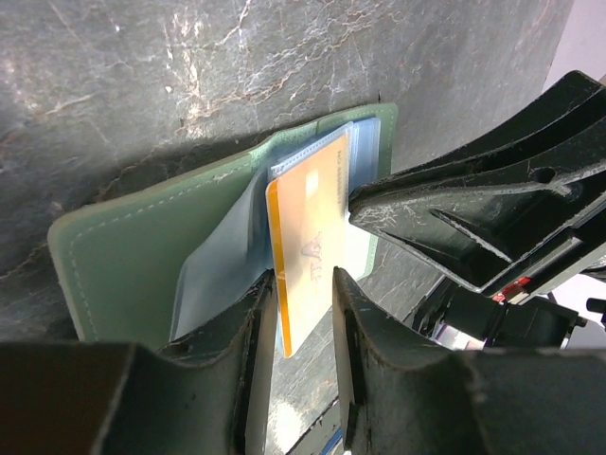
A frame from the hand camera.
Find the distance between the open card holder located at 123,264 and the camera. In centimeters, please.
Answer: 9.9 cm from the camera.
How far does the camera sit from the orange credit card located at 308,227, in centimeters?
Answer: I'd say 14.9 cm.
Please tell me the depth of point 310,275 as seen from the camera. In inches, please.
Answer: The camera is 6.4 in from point 310,275.
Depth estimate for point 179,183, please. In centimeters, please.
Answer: 10.5 cm from the camera.
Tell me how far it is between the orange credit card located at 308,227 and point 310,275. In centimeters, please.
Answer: Looks like 2.4 cm.
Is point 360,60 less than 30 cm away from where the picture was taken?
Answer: yes
